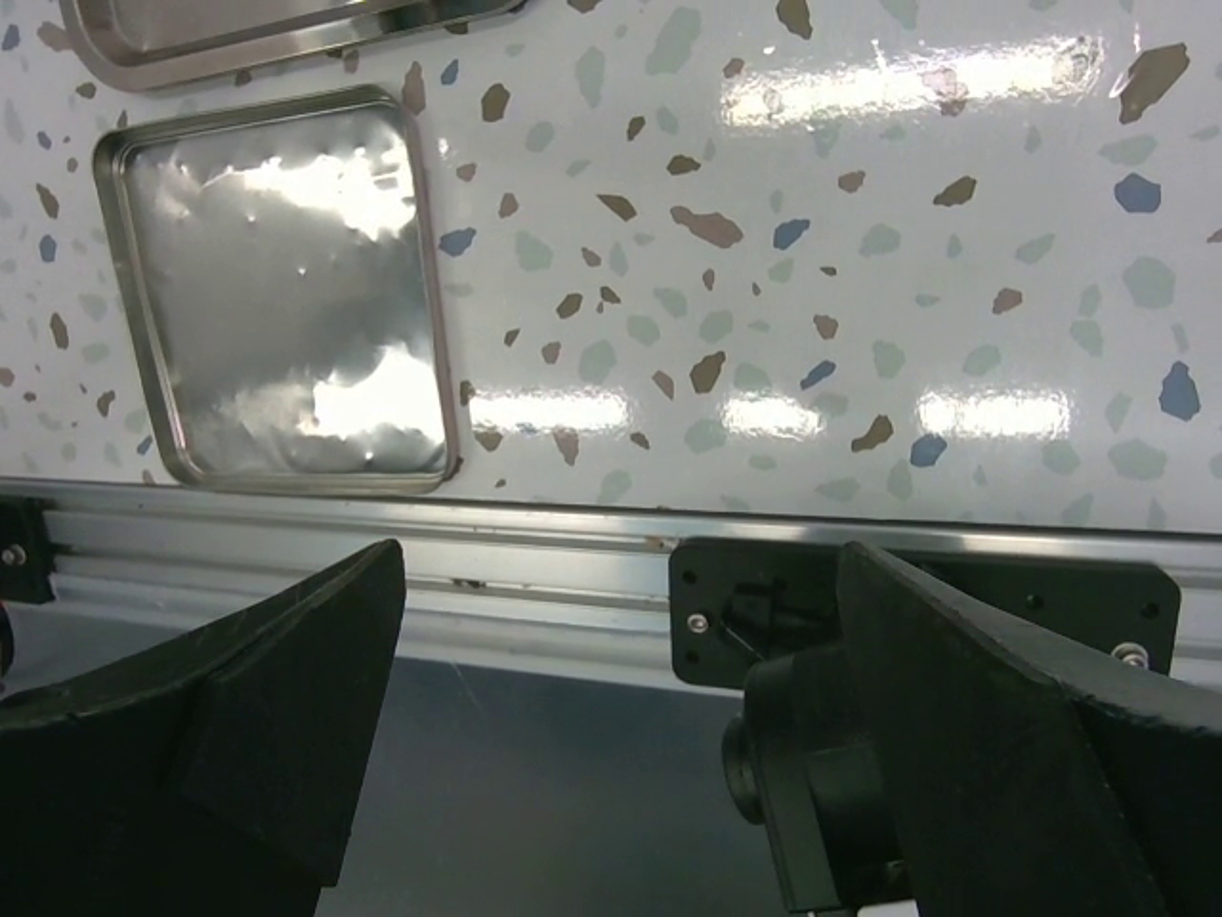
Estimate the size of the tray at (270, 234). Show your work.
Physical size: about 19.1 cm
Edge pixels: (246, 108), (313, 492)
Apparent size = sqrt((313 - 246)^2 + (492 - 108)^2) = 390 px
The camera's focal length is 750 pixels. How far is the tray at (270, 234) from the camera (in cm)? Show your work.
Depth = focal length * physical size / apparent size = 750 * 19.1 / 390 = 36.7 cm
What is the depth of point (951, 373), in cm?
29.4
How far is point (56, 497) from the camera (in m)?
0.463
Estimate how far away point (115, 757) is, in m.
0.065
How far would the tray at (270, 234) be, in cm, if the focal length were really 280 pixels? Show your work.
Depth = focal length * physical size / apparent size = 280 * 19.1 / 390 = 13.7 cm
